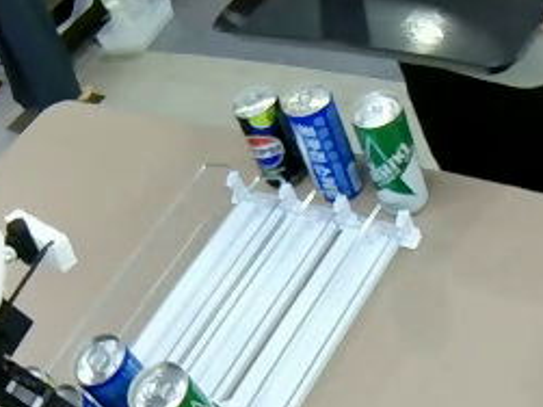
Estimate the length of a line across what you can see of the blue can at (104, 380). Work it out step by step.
Real span ~ 4.8 cm
Edges: (90, 395), (131, 354)
Span in the image = sqrt((131 - 90)**2 + (395 - 354)**2) = 58 px
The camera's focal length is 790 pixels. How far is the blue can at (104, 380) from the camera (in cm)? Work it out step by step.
Depth = focal length * real span / span in the image = 790 * 4.8 / 58 = 65.4 cm
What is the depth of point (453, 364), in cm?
69.7
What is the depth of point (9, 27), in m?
2.388
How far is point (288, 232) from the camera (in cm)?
84.0
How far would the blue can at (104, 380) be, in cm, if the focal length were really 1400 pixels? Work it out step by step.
Depth = focal length * real span / span in the image = 1400 * 4.8 / 58 = 115.9 cm
